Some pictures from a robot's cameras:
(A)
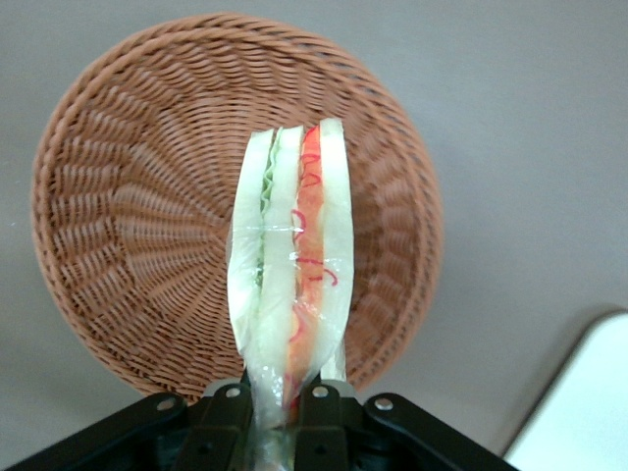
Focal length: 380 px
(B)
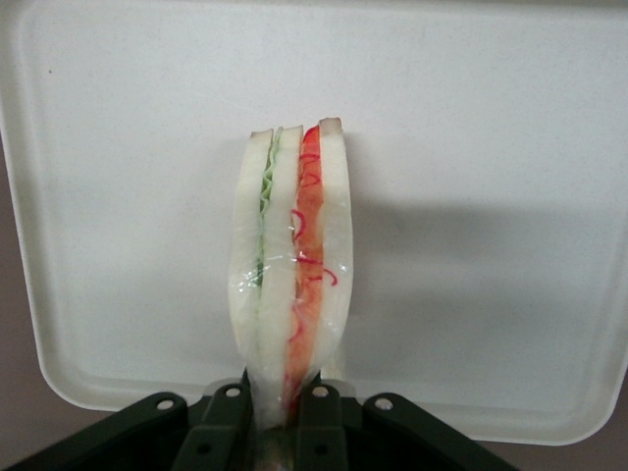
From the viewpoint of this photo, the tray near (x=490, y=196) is 8.6in away.
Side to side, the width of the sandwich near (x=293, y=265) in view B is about 1.9in.
